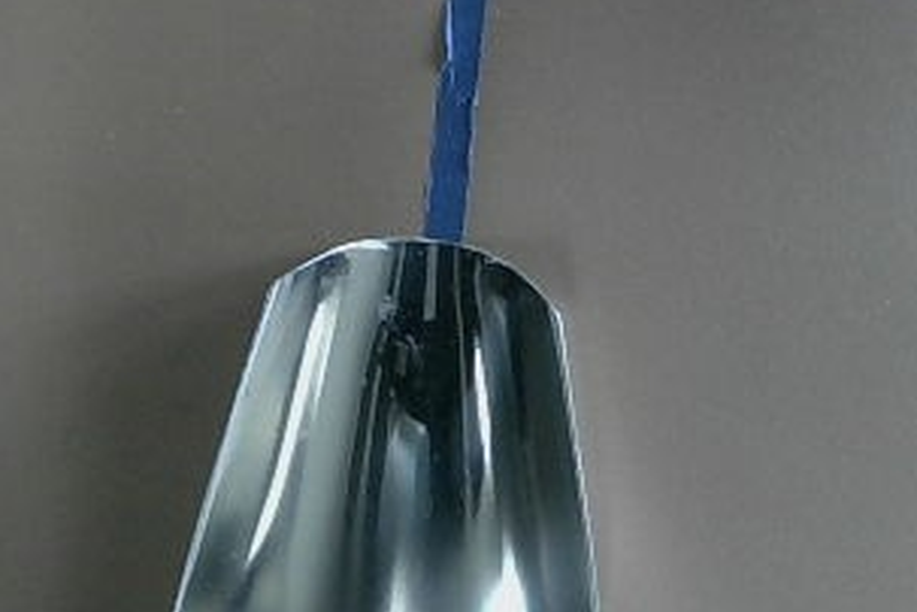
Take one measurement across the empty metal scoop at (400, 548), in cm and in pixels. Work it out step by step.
Physical size ≈ 9.3 cm
Edges: (192, 548), (591, 548)
Size in the image = 591 - 192 = 399 px
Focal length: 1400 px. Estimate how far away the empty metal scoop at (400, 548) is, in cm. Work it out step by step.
Depth = focal length × physical size / size in the image = 1400 × 9.3 / 399 = 32.6 cm
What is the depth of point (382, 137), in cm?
35.7
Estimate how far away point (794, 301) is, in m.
0.343
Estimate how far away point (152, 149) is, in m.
0.365
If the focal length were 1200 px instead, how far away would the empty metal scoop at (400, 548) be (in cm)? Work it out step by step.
Depth = focal length × physical size / size in the image = 1200 × 9.3 / 399 = 28.0 cm
